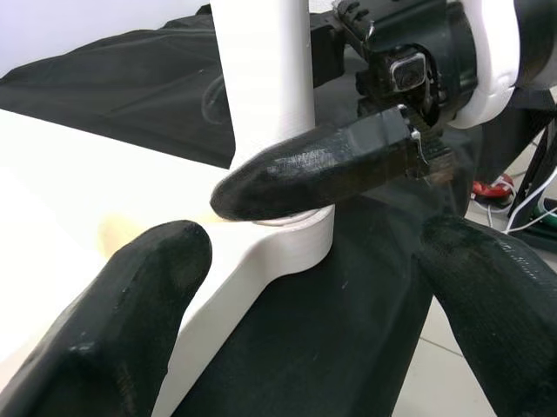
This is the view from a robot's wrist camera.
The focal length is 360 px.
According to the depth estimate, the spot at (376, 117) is 0.106 m from the camera.
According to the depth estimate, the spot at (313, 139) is 0.109 m from the camera.
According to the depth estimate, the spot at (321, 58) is 0.155 m from the camera.
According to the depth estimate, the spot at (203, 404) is 0.147 m from the camera.
